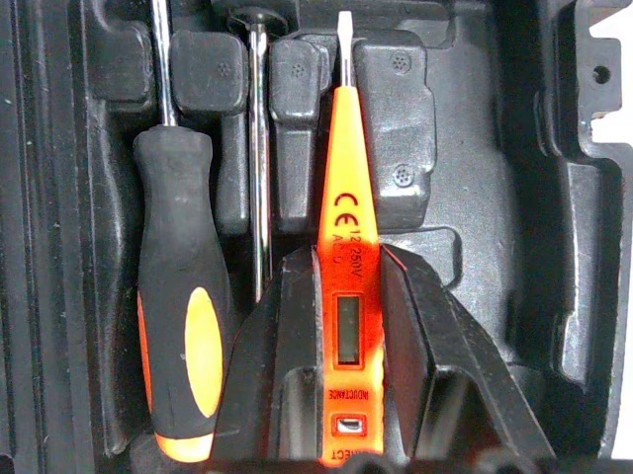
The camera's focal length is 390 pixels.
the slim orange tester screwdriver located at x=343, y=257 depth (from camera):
9.6 cm
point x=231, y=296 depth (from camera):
10.0 cm
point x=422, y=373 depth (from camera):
6.2 cm
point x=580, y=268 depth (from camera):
10.6 cm
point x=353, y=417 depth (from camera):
9.6 cm
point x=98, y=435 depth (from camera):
9.0 cm
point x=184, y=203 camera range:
9.2 cm
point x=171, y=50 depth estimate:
9.3 cm
